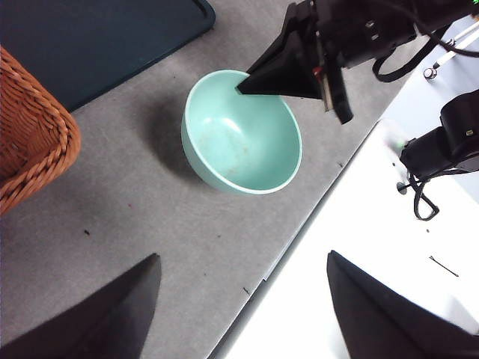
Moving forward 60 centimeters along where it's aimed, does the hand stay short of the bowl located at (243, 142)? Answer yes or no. No.
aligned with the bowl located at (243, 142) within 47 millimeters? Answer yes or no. Yes.
